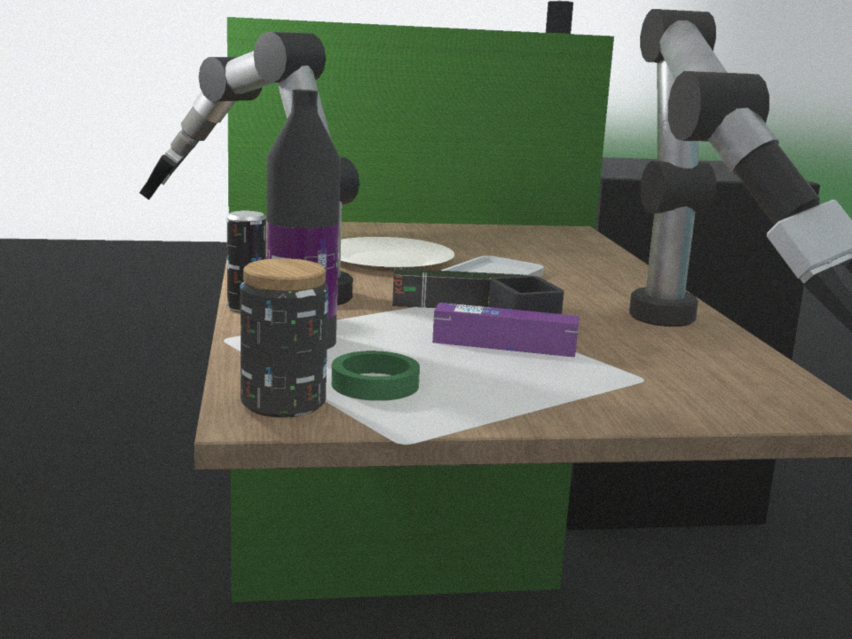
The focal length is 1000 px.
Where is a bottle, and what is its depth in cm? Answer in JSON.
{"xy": [305, 196], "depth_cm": 116.9}
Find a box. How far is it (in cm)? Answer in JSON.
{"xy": [441, 287], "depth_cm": 143.4}
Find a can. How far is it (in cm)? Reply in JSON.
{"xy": [243, 249], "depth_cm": 134.3}
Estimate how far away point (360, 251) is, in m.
1.748
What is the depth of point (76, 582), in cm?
227.6
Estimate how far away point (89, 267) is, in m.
5.001
